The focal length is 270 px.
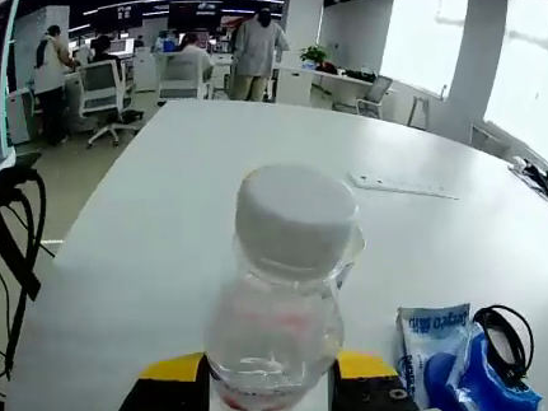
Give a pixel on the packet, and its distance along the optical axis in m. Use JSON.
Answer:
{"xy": [464, 373], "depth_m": 0.148}

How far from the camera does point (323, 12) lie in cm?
470.6

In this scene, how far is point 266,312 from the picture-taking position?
0.07 metres

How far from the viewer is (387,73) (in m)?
3.87

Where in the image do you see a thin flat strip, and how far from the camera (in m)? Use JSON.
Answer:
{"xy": [401, 186], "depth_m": 0.501}

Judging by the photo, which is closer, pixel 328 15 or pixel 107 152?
pixel 107 152

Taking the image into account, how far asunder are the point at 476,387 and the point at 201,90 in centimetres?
270.6

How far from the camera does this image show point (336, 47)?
5184mm

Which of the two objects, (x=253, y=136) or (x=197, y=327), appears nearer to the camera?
(x=197, y=327)

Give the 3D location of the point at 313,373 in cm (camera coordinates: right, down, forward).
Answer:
(1.4, 5.8, 8.0)

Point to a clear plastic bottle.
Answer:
(280, 303)

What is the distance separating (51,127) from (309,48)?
133.92 inches

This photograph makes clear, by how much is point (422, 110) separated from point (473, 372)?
11.161 ft

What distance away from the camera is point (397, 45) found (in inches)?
137.58

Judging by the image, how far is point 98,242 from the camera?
0.896 ft

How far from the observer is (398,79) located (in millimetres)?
3609

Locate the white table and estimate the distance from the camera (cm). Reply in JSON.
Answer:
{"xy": [184, 190], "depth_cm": 38.6}

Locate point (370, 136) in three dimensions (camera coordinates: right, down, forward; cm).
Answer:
(29.2, -21.4, 76.3)

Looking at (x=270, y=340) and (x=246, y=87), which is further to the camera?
(x=246, y=87)

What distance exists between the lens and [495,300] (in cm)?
26.7

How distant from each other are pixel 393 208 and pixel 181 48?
260.0 centimetres
